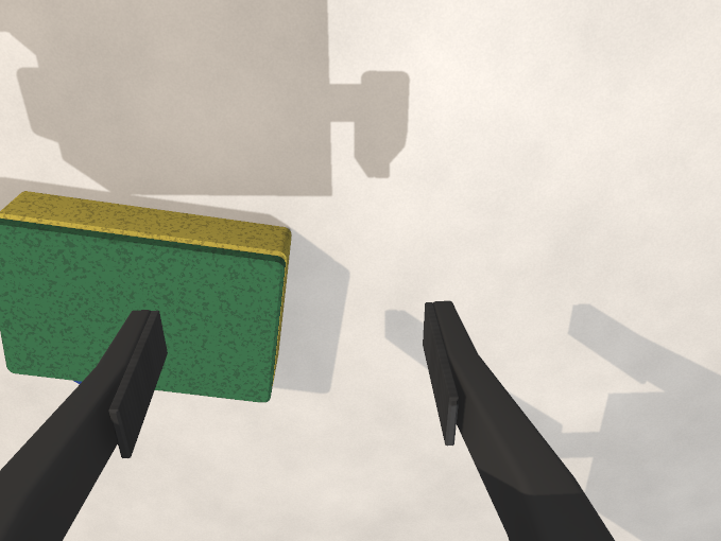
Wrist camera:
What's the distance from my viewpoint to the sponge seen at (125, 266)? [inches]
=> about 8.0 inches
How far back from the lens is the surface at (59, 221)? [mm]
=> about 203 millimetres
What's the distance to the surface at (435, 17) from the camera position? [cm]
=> about 18.8 centimetres
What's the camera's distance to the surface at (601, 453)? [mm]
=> about 285 millimetres
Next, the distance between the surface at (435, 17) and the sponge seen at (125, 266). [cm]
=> about 12.5 centimetres
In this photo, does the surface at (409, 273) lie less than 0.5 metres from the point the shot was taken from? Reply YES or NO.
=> YES
